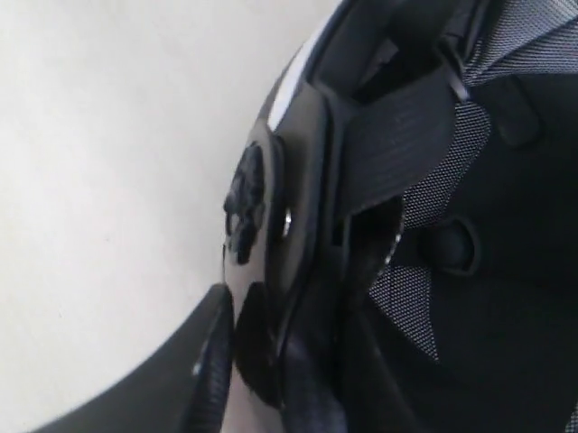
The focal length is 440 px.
Which has the larger distance to the camera, pixel (x=133, y=201) or pixel (x=324, y=378)?
pixel (x=133, y=201)
distance camera pixel (x=256, y=111)
(Unit: centimeters)
27.5 centimeters
Tell me the distance from the camera to pixel (x=437, y=396). (Unit: centimeters)
6.9 centimeters
Which one's further back, pixel (x=220, y=167) or pixel (x=328, y=312)?
pixel (x=220, y=167)
Next, the distance between pixel (x=324, y=378) and pixel (x=220, y=167). (Unit: centimeters)
18.1 centimeters
i need the depth for pixel (x=259, y=23)
(Unit: centimeters)
29.3 centimeters
How far from pixel (x=328, y=312) is pixel (x=259, y=23)? (Unit: centimeters)
24.7 centimeters
Distance between pixel (x=133, y=201) and pixel (x=437, y=396) please
(Unit: centimeters)
19.8 centimeters
